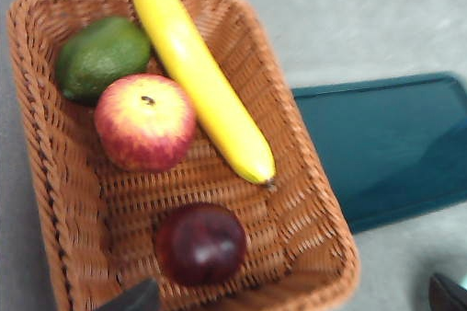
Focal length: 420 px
- If a printed copy of the photo were rotated by 180 degrees twice, where would the green avocado be, left or right?
a: right
b: left
- b
- Dragging a cursor across the photo from the right edge to the left edge, which would it pass first, the yellow banana or the green avocado?
a: the yellow banana
b: the green avocado
- a
- To crop the yellow banana out of the photo while keeping the plum, which edge should you trim from: top or bottom?
a: top
b: bottom
- a
- Bucketing x into two bins where bin 0 is the left half, which does the red-orange apple fall in, column 0 or column 1?
a: column 1
b: column 0
- b
